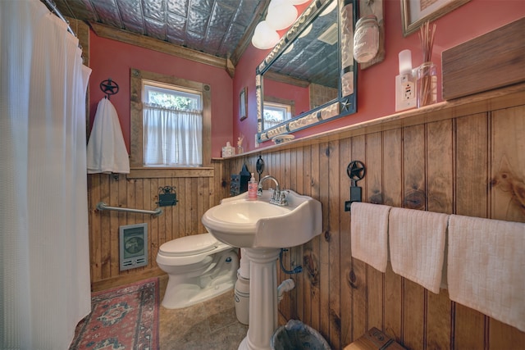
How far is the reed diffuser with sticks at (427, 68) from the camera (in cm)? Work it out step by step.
Edges: (427, 21), (427, 105)
Real size ≈ 25.3 cm
Size in the image = 105 − 21 = 84 px
Focal length ≈ 180 px
Depth = focal length × real size / size in the image = 180 × 25.3 / 84 = 54.2 cm
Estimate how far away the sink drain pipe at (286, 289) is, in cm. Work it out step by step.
Edges: (277, 298), (294, 281)
Real size ≈ 14.3 cm
Size in the image = √((294 − 277)² + (298 − 281)²) = 24 px
Depth = focal length × real size / size in the image = 180 × 14.3 / 24 = 107.2 cm
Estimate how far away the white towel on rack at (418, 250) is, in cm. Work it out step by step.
Edges: (428, 211), (428, 290)
Real size ≈ 23.0 cm
Size in the image = 290 − 211 = 79 px
Depth = focal length × real size / size in the image = 180 × 23.0 / 79 = 52.4 cm
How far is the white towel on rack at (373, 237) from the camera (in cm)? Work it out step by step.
Edges: (381, 204), (378, 270)
Real size ≈ 23.5 cm
Size in the image = √((381 − 378)² + (270 − 204)²) = 66 px
Depth = focal length × real size / size in the image = 180 × 23.5 / 66 = 64.1 cm
